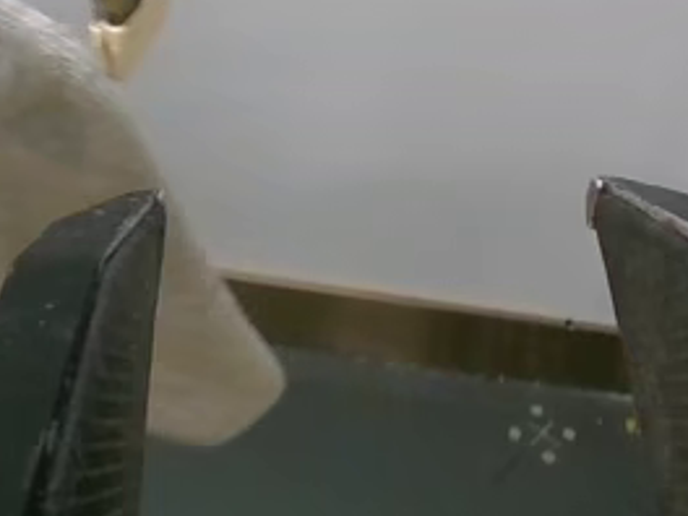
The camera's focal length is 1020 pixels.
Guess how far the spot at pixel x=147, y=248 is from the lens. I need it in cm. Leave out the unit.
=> 9.5
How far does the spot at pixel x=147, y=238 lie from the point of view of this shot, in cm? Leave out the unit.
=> 9.5
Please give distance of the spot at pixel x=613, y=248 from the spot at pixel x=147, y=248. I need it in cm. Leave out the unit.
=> 4.7
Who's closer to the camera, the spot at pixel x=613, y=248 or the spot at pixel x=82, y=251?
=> spot at pixel x=82, y=251
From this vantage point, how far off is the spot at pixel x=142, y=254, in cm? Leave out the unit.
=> 9.2
